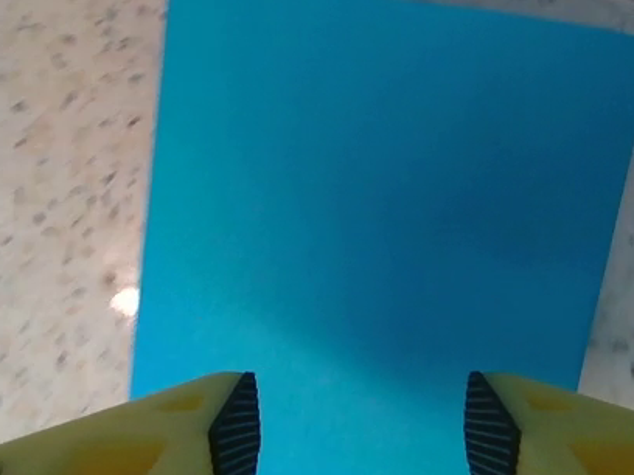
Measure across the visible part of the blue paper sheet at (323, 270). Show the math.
True span ~ 9.1 cm
Edges: (145, 247), (593, 305)
Span in pixels = sqrt((593 - 145)**2 + (305 - 247)**2) = 452 px
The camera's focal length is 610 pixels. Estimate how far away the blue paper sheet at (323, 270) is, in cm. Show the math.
Depth = focal length * true span / span in pixels = 610 * 9.1 / 452 = 12.3 cm
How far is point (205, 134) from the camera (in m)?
0.124
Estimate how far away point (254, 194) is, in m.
0.123
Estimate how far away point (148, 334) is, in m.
0.131
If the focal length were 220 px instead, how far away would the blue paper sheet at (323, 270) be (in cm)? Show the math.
Depth = focal length * true span / span in pixels = 220 * 9.1 / 452 = 4.4 cm
